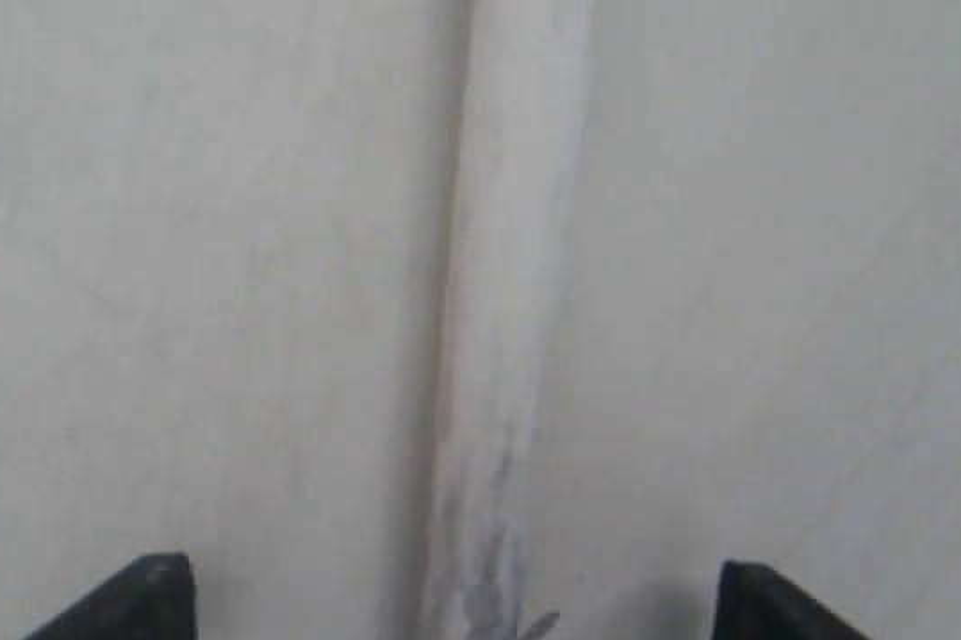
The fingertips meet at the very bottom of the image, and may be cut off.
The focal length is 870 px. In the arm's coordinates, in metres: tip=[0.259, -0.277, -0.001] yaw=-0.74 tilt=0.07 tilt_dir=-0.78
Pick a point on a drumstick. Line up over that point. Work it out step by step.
Drumstick: at (496, 448)
Where the gripper would land: (468, 622)
Error right in the image ≈ 0.003 m
Error up in the image ≈ 0.025 m
Image right, in the arm's axes = (cos(yaw), sin(yaw)) = (cos(-0.74), sin(-0.74)) = (0.738, -0.674)
Image up, in the arm's axes = (-sin(yaw), cos(yaw)) = (0.674, 0.738)
Move = error right × image right + error up × image up = 0.003 × (0.738, -0.674) + 0.025 × (0.674, 0.738) = (0.019, 0.016) m
New position = tip + move = (0.259, -0.277) + (0.019, 0.016) = (0.278, -0.261) m
Distance to move = √(0.019² + 0.016²) = 0.025 m
Lined up before moving (within 0.02 m)? 0.025 ≥ 0.02, so no
